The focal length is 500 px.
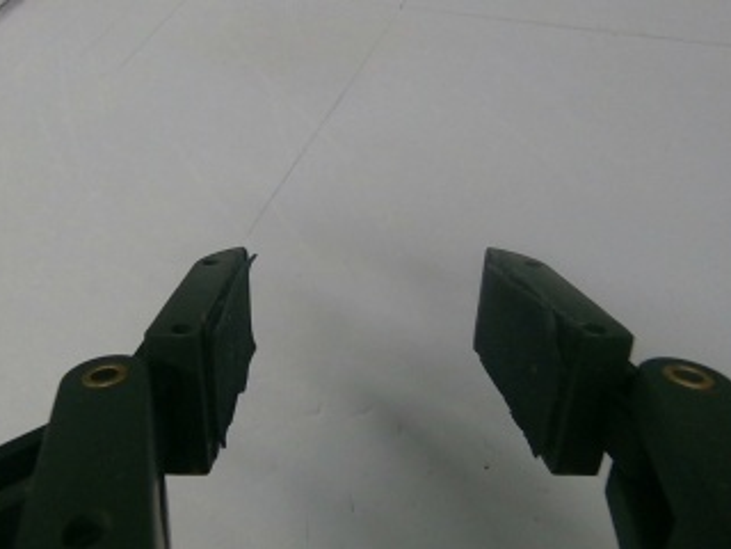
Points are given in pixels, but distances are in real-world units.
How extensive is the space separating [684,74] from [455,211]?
10.3 cm

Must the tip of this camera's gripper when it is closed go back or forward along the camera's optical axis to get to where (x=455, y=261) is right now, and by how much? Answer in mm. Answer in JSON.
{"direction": "forward", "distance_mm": 47}

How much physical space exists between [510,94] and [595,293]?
8.8 cm

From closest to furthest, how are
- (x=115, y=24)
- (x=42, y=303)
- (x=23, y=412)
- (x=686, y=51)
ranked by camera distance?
(x=23, y=412) < (x=42, y=303) < (x=686, y=51) < (x=115, y=24)

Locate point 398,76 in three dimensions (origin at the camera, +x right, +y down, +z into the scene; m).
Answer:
(0.013, -0.082, 0.207)

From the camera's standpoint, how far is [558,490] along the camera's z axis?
12.5 centimetres

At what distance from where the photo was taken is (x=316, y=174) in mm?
185

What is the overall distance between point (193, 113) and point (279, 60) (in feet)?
0.15

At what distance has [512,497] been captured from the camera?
0.408ft

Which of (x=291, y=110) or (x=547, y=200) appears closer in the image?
(x=547, y=200)

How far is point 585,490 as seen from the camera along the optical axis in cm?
12.4

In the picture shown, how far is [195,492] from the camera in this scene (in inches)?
5.19

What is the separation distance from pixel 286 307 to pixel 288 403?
3.1 centimetres

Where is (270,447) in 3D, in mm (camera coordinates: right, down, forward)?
(-26, 48, 136)

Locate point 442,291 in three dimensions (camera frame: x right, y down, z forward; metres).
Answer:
(0.023, 0.005, 0.155)

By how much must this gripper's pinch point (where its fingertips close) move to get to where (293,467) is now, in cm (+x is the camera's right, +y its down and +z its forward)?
(-1.9, 4.6, 2.0)

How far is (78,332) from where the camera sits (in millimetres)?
162

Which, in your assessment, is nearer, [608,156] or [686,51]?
[608,156]

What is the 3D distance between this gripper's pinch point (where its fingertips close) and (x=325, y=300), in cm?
4.7

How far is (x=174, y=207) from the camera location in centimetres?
18.5

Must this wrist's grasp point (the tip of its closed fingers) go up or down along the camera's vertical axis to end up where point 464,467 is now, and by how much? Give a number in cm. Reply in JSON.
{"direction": "down", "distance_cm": 4.3}

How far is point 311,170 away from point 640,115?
0.388 feet

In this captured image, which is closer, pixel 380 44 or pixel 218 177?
pixel 218 177

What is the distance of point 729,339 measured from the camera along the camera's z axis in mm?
139

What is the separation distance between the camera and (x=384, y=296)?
6.15 inches

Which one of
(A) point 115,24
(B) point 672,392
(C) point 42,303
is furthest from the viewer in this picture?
(A) point 115,24
